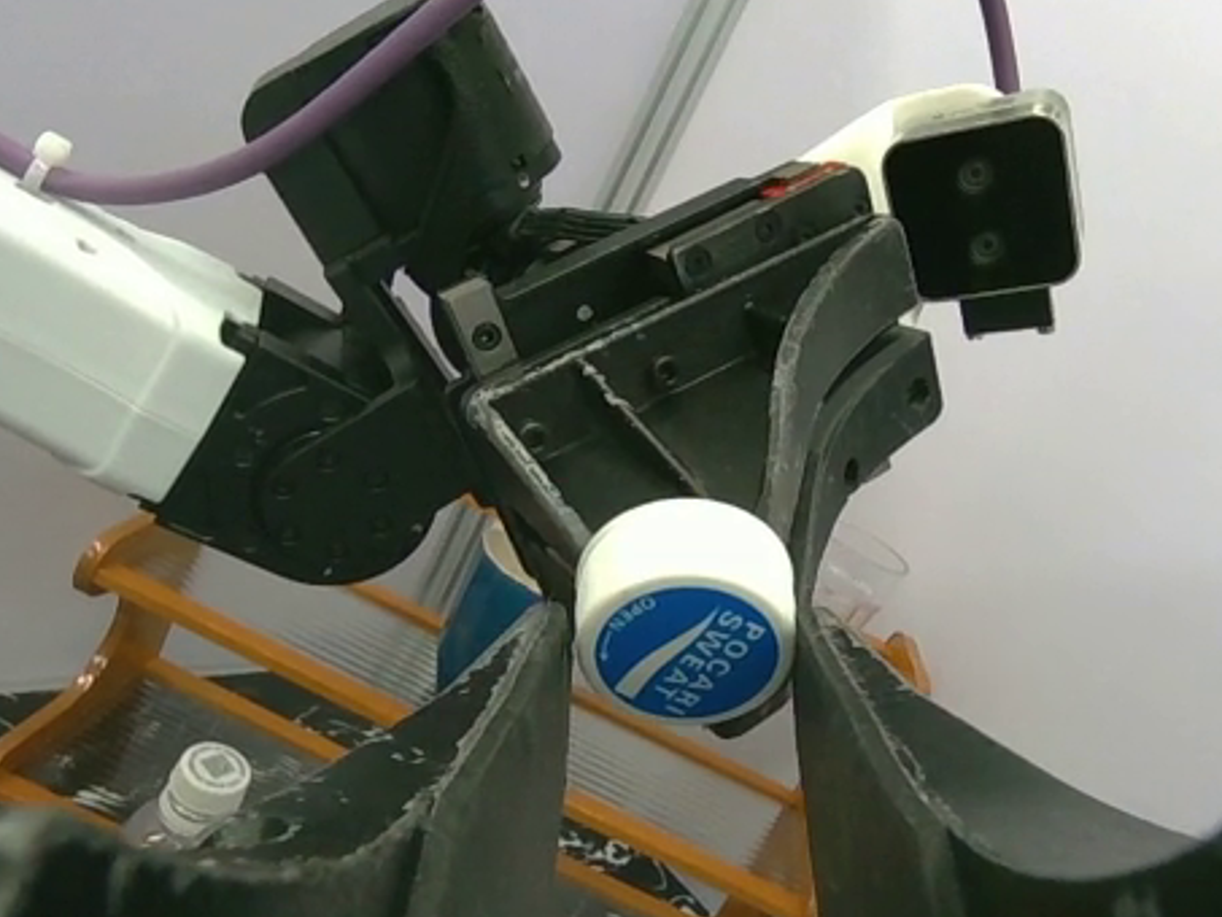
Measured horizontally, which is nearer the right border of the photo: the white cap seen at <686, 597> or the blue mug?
the white cap
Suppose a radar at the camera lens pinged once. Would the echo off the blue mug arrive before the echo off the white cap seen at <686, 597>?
no
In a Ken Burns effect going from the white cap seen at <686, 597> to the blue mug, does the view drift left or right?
left
